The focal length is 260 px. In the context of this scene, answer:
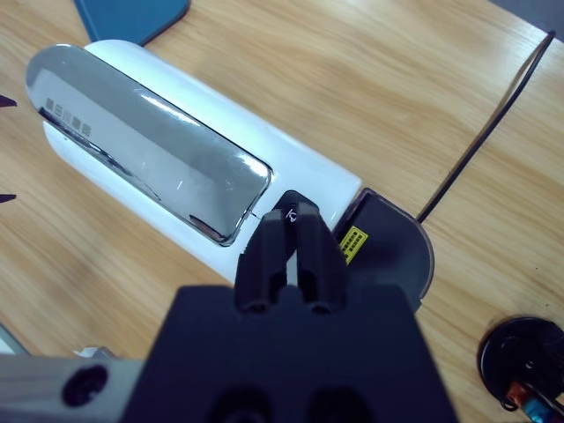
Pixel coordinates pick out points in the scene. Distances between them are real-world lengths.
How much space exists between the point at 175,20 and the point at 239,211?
40.8cm

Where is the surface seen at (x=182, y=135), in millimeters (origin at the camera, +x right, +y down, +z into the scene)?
(-57, -47, 140)

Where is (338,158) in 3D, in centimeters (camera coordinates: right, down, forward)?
(6.5, -8.6, 34.4)

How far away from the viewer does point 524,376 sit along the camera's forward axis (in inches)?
11.33

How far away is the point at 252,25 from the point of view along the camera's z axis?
36.4 cm

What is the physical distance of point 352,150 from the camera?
341 millimetres

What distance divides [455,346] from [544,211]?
194 millimetres

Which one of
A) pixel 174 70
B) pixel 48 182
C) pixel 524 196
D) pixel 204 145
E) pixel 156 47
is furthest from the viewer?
pixel 48 182

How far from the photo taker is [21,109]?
1.400 feet

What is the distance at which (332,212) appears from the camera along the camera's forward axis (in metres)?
0.128

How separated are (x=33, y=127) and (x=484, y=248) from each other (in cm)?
69.5

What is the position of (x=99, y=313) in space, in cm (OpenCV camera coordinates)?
(-29.1, 13.7, 39.7)

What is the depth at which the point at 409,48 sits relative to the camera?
331mm

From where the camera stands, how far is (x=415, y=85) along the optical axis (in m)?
0.329

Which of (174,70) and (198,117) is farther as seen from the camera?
(174,70)

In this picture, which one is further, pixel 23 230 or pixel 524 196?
pixel 23 230

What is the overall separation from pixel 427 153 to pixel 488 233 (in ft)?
0.395

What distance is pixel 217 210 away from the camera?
0.440ft

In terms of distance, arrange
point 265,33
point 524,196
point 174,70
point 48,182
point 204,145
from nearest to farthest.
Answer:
1. point 204,145
2. point 174,70
3. point 524,196
4. point 265,33
5. point 48,182

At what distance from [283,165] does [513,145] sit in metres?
0.330

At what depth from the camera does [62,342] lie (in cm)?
40.7

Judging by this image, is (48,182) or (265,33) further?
(48,182)

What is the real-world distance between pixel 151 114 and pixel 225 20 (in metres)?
0.324
